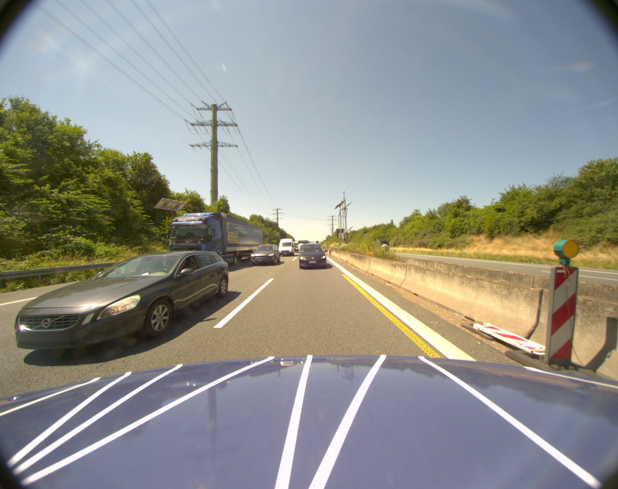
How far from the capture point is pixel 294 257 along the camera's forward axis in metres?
27.7

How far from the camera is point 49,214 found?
1471cm

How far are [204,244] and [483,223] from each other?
41.6 meters

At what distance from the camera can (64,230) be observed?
14.7 m

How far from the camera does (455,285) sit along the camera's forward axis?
15.5 feet

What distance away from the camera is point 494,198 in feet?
119

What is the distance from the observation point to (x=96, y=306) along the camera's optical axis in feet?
10.6

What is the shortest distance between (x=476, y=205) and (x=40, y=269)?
55284mm

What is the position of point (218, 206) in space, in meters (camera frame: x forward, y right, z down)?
(54.90, -23.24, -10.22)

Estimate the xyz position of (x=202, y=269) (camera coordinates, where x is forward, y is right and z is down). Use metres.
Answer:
(6.39, -3.16, 0.67)

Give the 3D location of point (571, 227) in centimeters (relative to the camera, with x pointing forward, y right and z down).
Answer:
(2194, 2641, -197)

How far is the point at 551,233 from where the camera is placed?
2502 centimetres

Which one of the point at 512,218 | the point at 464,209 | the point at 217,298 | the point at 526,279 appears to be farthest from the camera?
the point at 464,209

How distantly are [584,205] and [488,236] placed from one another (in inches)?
432

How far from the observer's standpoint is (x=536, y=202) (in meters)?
27.1

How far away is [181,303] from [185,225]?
403 inches

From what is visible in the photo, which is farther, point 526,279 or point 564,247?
point 564,247

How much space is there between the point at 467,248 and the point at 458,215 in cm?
1064

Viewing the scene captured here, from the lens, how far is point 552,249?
2284cm

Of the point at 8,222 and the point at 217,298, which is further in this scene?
the point at 8,222

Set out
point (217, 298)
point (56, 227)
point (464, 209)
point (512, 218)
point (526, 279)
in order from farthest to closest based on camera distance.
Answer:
1. point (464, 209)
2. point (512, 218)
3. point (56, 227)
4. point (526, 279)
5. point (217, 298)

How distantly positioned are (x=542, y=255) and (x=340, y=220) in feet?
65.2
